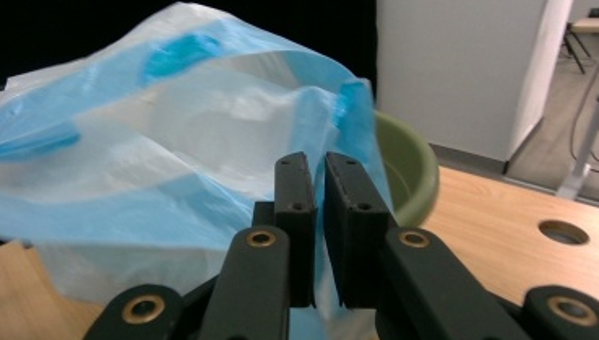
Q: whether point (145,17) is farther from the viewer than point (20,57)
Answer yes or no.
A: Yes
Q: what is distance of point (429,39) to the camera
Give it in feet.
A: About 5.7 ft from the camera.
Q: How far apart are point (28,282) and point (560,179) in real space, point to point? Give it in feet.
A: I'd say 6.6 ft.
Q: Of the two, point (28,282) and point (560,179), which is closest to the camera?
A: point (28,282)
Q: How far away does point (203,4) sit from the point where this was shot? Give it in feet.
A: The camera is 4.0 ft from point (203,4).
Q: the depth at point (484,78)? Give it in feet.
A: About 5.4 ft.
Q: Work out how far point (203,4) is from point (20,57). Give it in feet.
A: 2.0 ft or so.
